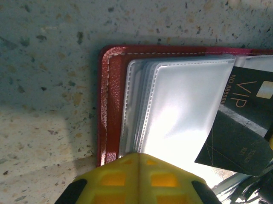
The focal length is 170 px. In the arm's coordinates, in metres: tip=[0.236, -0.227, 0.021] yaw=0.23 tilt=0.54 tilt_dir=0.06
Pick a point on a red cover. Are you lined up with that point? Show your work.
Red cover: at (112, 85)
Spot straight below the gripper: (128, 147)
Gap right in the image ≈ -0.009 m
Gap up in the image ≈ 0.048 m
Image right, in the arm's axes = (cos(yaw), sin(yaw)) = (cos(0.23), sin(0.23)) = (0.974, 0.228)
Image up, in the arm's axes = (-sin(yaw), cos(yaw)) = (-0.228, 0.974)
Move = gap right * image right + gap up * image up = -0.009 * (0.974, 0.228) + 0.048 * (-0.228, 0.974) = (-0.020, 0.045) m
New position = tip + move = (0.236, -0.227) + (-0.020, 0.045) = (0.216, -0.182) m
Length of the move = sqrt((-0.020)^2 + 0.045^2) = 0.049 m
Lined up (within 0.02 m)? 0.049 >= 0.02, so no
